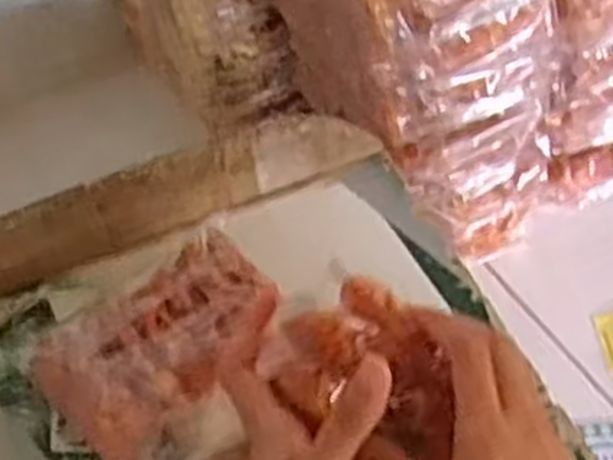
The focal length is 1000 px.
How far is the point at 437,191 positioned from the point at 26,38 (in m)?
0.482

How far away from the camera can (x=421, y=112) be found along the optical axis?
0.800 m

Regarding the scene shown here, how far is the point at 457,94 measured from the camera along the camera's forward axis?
0.811 metres

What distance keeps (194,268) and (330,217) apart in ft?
0.437

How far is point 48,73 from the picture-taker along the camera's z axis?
3.655 ft

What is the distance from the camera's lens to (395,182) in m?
0.809

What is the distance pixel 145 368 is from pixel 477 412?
326 mm

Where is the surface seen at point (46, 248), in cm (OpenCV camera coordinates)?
(-18.5, 1.3, 74.1)

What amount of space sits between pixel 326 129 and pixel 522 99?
6.73 inches

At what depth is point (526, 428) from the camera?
1.289 ft

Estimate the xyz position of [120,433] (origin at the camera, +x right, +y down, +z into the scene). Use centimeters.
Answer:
(-11.5, 12.7, 63.7)

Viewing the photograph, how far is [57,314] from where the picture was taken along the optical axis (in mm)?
736

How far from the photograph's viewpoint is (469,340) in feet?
1.311

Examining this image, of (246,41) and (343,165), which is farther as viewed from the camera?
(246,41)

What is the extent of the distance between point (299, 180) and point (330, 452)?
0.441 meters

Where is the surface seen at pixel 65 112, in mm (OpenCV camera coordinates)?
(-262, -129, 1134)

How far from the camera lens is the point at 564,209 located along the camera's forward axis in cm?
100.6

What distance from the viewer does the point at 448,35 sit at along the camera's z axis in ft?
2.353

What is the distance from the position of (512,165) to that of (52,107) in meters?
0.518
